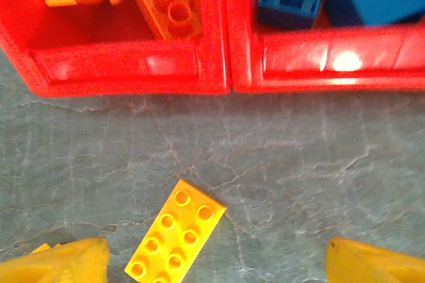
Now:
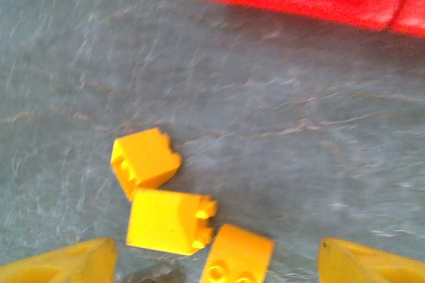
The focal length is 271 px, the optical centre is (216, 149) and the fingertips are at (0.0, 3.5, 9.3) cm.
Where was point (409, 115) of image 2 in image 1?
[284, 161]
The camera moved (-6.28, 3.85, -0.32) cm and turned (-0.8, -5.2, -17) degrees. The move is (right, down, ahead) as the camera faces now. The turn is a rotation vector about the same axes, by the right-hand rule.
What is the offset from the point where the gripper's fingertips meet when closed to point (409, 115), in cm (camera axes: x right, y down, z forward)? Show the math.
In image 1: (284, 161)
Lens distortion: small
Without the rotation = (284, 161) rotated by (0.8, 5.2, 17) degrees = (304, 181)
Parallax in x = 304 - 409 = -105 px
Pixels from centre = 304 - 216 = 88 px
Depth = (focal length · move right - pixels from centre · move ahead) / parallax = (271 · (-6.28) - 88 · (-0.32)) / (-105) = (-1701.88 - (-28.16)) / (-105) = -1673.72 / (-105) = 15.9 cm
Right of the camera ≈ 11.5 cm
Down from the camera ≈ -2.0 cm
From the fingertips = (right, down, depth) - fingertips = (11.5, -2.0, 15.9) - (0.0, 3.5, 9.3) = (11.5, -5.5, 6.6) cm
Would the fingertips close on that exact spot? no
